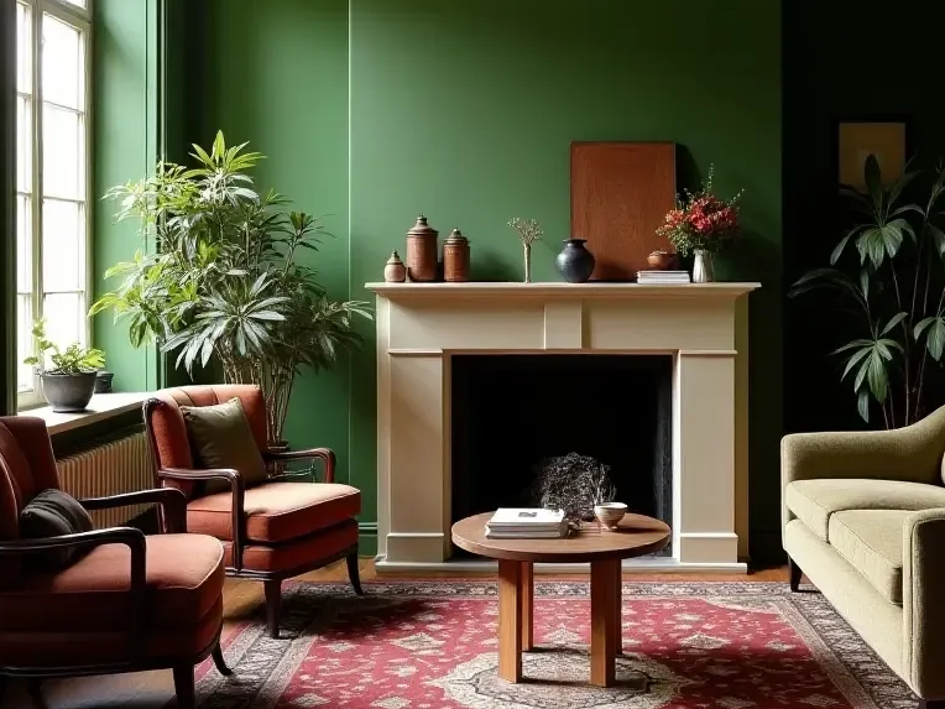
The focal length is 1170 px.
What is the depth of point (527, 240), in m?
5.535
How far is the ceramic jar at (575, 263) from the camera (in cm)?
543.8
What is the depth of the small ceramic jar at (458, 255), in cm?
545.3
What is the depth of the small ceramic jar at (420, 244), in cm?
544.5
